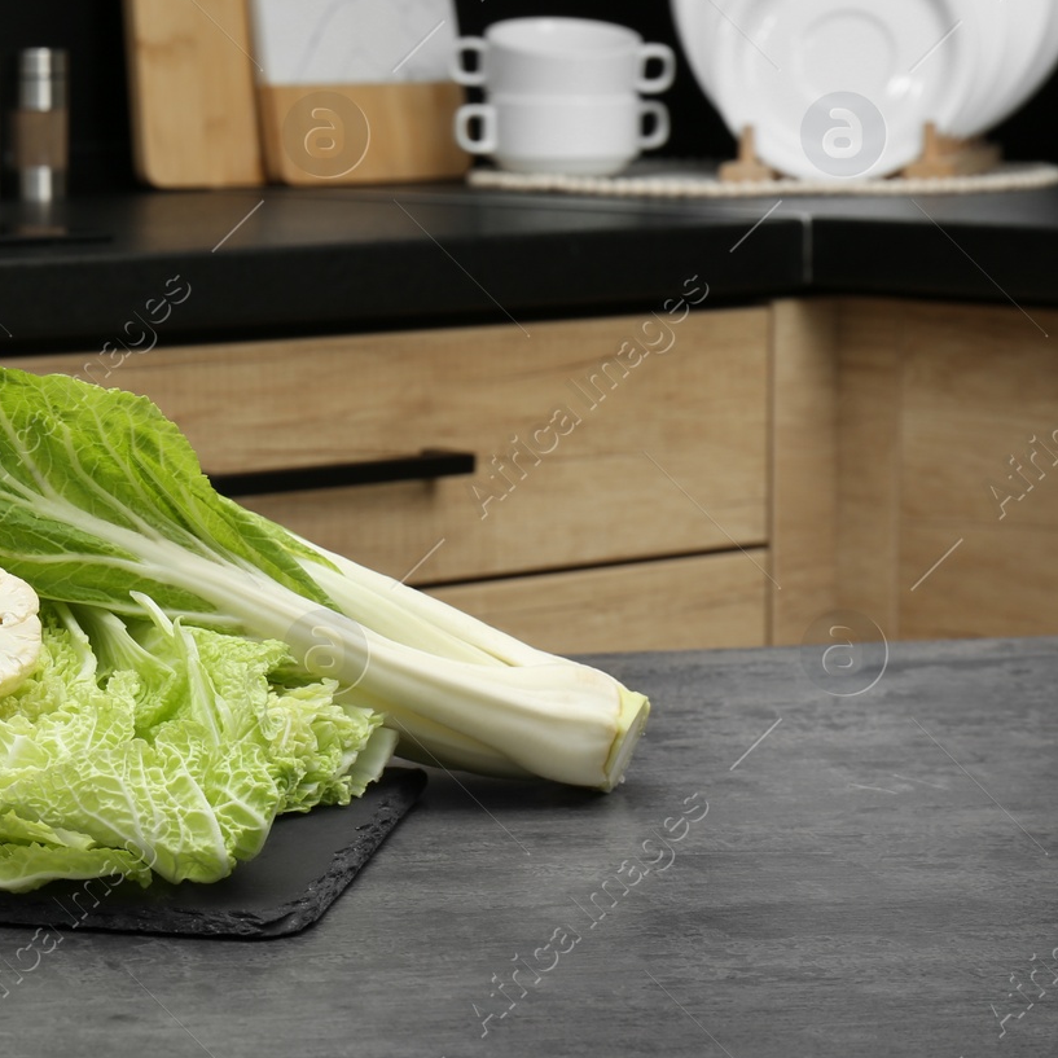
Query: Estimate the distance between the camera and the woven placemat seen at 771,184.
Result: 1.98 m
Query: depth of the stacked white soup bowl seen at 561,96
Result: 2.08 m
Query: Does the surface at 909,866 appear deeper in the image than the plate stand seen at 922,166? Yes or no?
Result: No
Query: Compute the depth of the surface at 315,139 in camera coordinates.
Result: 2.15 m
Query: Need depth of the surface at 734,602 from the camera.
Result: 1.86 m
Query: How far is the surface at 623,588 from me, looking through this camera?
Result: 1.83 m
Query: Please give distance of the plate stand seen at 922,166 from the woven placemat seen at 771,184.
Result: 0.11 m
